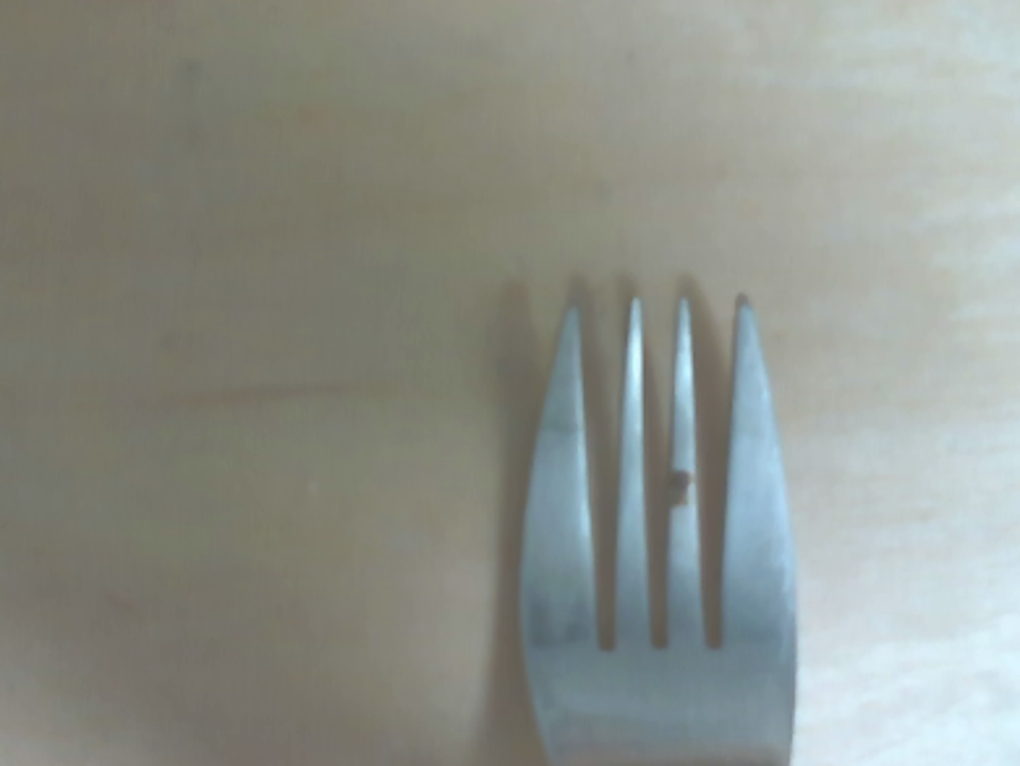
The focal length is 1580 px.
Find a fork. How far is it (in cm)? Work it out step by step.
Location: (668, 741)
Endpoints: (524, 645), (793, 645)
Size in pixels = 793 - 524 = 269 px
True size ≈ 2.5 cm
Distance from the camera = focal length · true size / size in pixels = 1580 · 2.5 / 269 = 14.7 cm
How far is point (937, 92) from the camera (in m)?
0.16
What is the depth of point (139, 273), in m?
0.16
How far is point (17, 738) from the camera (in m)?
0.16
